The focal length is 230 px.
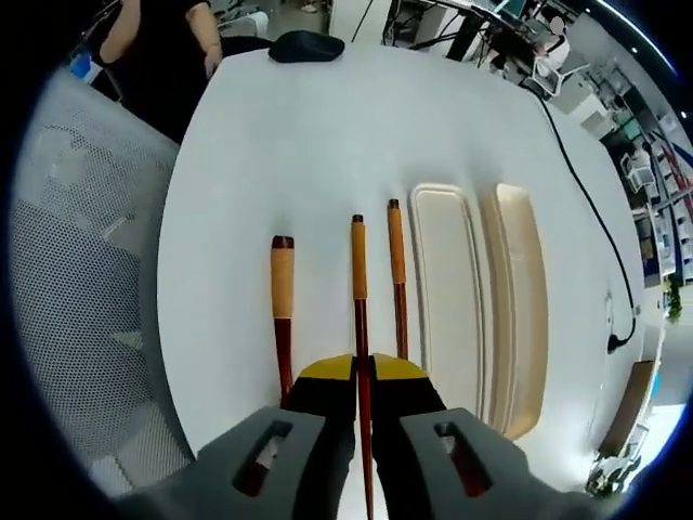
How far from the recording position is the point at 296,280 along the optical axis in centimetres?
15.4

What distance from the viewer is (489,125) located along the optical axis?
22.9 cm

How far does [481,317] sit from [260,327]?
0.174 meters

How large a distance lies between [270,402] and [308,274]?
0.100 metres

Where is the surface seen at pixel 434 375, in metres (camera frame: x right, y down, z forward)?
(0.060, 0.093, 0.153)

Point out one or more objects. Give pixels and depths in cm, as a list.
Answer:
- cutlery case [478,293]: 17.2 cm

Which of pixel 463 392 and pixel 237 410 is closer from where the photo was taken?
pixel 237 410

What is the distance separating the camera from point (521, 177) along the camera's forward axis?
0.706 feet

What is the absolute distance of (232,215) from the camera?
15.7 cm

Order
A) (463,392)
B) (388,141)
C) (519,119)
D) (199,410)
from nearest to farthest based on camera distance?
(199,410) → (463,392) → (388,141) → (519,119)

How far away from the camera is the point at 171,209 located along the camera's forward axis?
0.149 m

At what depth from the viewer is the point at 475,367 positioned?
159mm

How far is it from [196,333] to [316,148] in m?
0.179

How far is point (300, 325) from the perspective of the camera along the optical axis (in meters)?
0.148

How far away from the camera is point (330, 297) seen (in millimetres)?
155

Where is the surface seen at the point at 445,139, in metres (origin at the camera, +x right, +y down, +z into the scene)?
(0.093, -0.123, 0.205)

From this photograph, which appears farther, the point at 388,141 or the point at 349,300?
the point at 388,141

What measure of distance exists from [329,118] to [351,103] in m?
0.034
